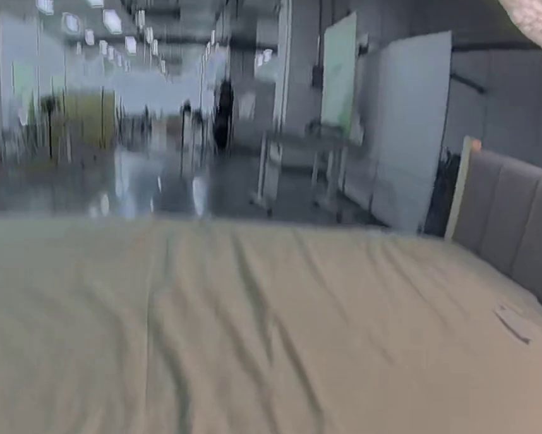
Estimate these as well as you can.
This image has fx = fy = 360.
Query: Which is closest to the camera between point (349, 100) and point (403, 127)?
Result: point (403, 127)
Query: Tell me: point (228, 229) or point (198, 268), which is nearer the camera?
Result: point (198, 268)
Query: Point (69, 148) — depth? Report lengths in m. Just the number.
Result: 5.01
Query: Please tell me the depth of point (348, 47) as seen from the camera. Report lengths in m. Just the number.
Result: 3.94
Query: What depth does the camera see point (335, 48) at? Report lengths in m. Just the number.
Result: 4.27
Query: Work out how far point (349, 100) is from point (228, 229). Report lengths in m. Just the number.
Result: 3.41
